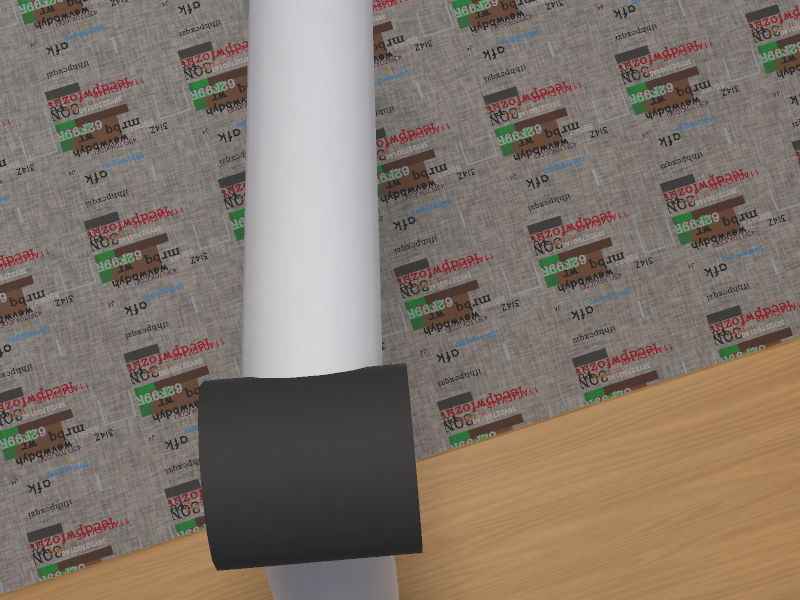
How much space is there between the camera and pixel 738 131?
2208mm

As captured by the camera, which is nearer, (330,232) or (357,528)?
(357,528)

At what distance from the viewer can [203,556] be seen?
1265 mm

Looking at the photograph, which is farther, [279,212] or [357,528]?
[279,212]

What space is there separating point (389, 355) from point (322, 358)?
1.394m

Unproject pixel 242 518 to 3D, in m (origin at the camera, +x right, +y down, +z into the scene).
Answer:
(-0.063, 0.087, 0.746)

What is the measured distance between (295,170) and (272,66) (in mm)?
66

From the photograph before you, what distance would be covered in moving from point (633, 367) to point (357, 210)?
54.02 inches

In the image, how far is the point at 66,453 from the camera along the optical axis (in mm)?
2153

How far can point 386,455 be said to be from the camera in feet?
2.440

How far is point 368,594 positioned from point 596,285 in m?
1.362

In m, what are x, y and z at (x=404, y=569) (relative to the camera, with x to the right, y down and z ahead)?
(0.003, 0.183, 1.263)

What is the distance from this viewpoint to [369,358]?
792mm

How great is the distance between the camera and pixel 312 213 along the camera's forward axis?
817mm

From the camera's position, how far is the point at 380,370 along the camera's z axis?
770mm

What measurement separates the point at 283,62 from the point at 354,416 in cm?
20.1

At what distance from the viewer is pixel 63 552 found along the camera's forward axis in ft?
7.005

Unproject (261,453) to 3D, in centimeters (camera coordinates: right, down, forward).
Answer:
(-5.5, 6.1, 74.4)

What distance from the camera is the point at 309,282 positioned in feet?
2.616

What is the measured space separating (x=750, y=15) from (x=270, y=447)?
1.610 meters
